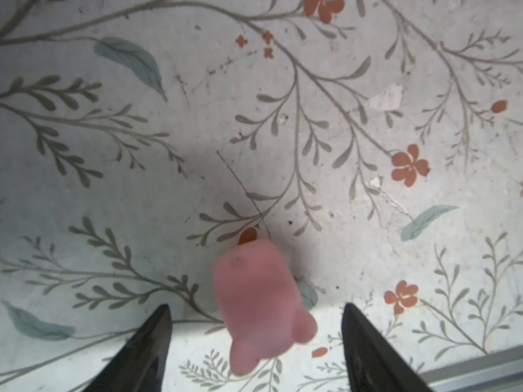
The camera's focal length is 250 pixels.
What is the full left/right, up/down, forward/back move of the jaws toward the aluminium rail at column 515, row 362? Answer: 15.9 centimetres right, then 7.4 centimetres down, then 2.5 centimetres forward
